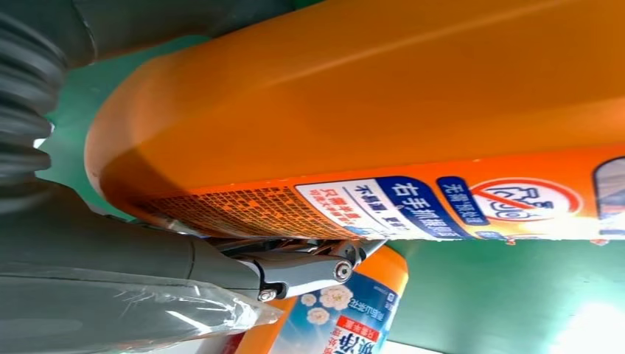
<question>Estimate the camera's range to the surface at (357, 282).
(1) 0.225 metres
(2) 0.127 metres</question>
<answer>(1) 0.225 metres</answer>
